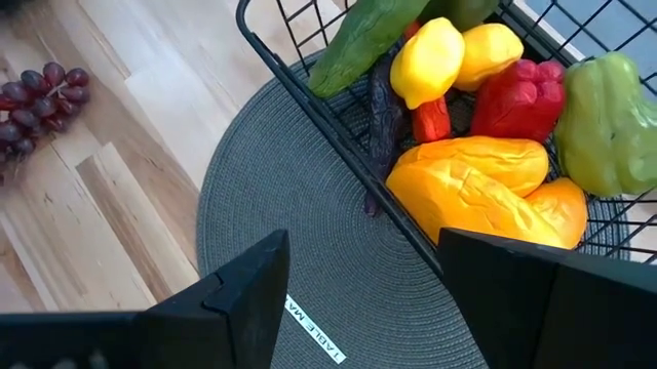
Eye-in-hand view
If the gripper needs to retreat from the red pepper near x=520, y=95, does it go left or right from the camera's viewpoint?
left
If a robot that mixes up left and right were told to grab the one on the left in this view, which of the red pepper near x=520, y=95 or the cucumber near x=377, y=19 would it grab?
the red pepper
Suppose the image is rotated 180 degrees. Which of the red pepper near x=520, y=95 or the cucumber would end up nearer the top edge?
the red pepper
